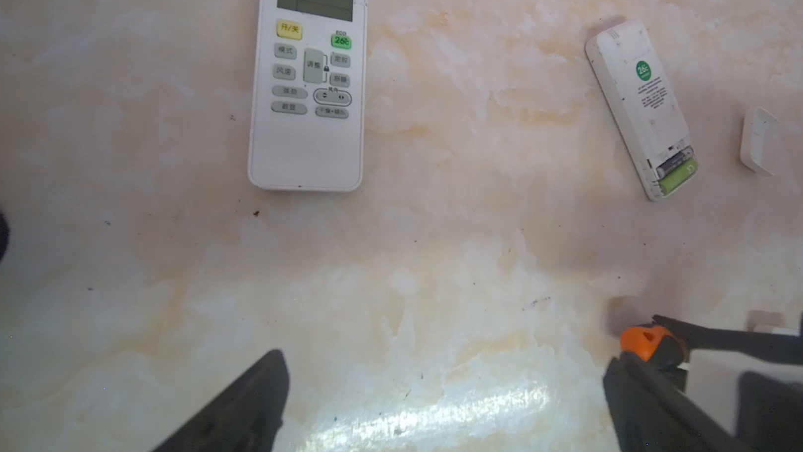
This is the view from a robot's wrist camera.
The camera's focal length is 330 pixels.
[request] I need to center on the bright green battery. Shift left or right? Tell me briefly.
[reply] Hmm, right.
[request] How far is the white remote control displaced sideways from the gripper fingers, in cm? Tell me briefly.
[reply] 14.7 cm right.
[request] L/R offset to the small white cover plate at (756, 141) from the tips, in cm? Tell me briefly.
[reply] Should be 29.5 cm right.
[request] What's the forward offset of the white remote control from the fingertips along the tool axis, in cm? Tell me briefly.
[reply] 18.5 cm.
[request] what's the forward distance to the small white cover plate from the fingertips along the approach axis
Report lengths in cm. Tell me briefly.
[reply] The small white cover plate: 23.0 cm.
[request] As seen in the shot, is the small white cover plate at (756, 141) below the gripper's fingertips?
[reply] No.
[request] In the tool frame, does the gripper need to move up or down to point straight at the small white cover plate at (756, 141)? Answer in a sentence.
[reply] The gripper should go down.
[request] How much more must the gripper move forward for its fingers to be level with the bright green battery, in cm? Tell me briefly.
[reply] 16.9 cm or so.
